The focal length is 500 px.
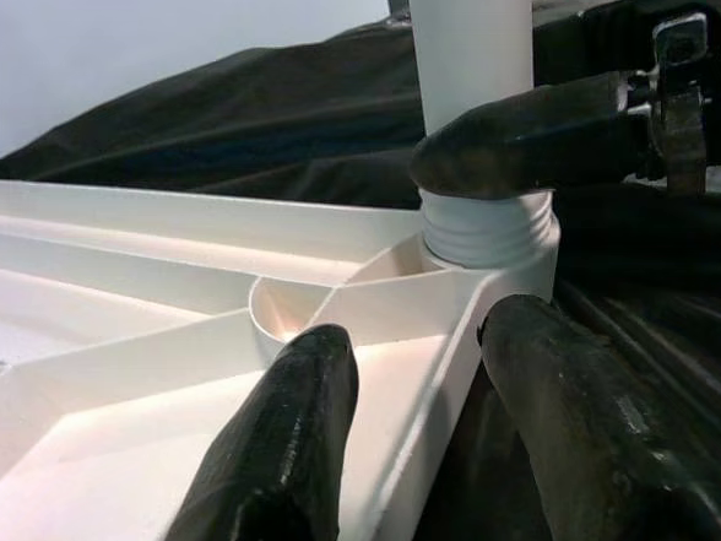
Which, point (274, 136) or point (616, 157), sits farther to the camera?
point (274, 136)

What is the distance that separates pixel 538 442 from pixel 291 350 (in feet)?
0.14

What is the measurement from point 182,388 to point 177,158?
0.22m

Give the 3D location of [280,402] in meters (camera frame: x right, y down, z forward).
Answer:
(-0.011, 0.018, 0.069)

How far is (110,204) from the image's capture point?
28.7 centimetres

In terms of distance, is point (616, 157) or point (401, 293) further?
point (401, 293)

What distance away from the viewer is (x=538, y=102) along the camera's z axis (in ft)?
0.41

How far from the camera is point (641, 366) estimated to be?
0.15m

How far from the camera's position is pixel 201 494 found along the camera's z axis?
2.30 inches

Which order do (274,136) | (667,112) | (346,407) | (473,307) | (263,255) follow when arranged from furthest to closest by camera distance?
(274,136)
(263,255)
(473,307)
(667,112)
(346,407)

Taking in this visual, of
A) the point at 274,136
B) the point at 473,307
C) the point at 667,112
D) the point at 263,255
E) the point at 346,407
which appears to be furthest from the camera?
the point at 274,136

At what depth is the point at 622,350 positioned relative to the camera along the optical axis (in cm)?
15.9

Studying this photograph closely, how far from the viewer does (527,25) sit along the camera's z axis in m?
0.13

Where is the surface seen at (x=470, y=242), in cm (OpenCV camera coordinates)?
(3.5, -0.9, 15.9)

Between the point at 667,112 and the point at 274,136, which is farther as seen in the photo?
the point at 274,136

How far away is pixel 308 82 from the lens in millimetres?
390

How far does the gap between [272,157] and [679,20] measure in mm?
249

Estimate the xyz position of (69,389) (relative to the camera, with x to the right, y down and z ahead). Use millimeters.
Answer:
(-108, 44, 188)

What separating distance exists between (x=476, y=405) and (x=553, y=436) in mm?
86

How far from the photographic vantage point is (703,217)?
7.42 inches

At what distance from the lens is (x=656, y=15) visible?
131mm

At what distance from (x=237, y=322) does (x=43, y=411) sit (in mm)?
81

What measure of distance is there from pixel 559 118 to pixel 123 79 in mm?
518
